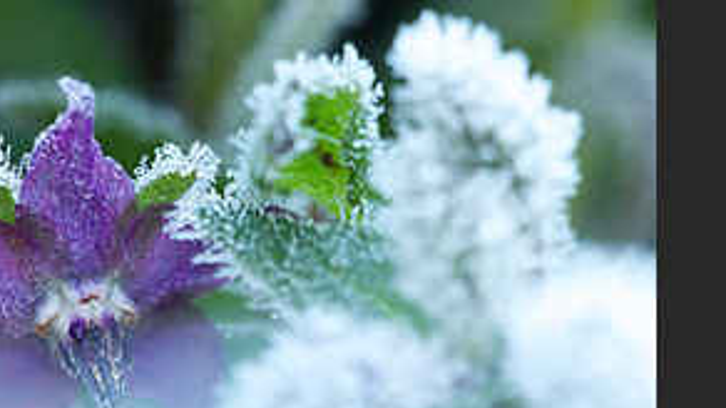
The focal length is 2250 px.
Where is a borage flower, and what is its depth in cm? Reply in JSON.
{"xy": [58, 274], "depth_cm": 16.5}
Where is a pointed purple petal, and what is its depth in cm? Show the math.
Pixel: (75, 187)
Endpoints: (65, 78), (83, 277)
Apparent size = sqrt((83 - 65)^2 + (277 - 78)^2) = 200 px
True size: about 1.4 cm
Distance = focal length * true size / apparent size = 2250 * 1.4 / 200 = 15.8 cm
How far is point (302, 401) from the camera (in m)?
0.143
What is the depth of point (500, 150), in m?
0.143
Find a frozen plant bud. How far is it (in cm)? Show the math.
Pixel: (314, 135)
Endpoints: (292, 207), (346, 46)
Apparent size = sqrt((346 - 292)^2 + (207 - 46)^2) = 170 px
True size: about 1.1 cm
Distance = focal length * true size / apparent size = 2250 * 1.1 / 170 = 14.6 cm
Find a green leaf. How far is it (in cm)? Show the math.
Pixel: (307, 262)
Endpoints: (202, 227), (418, 309)
Apparent size = sqrt((418 - 202)^2 + (309 - 227)^2) = 231 px
True size: about 1.5 cm
Distance = focal length * true size / apparent size = 2250 * 1.5 / 231 = 14.6 cm
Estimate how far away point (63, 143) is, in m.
0.157
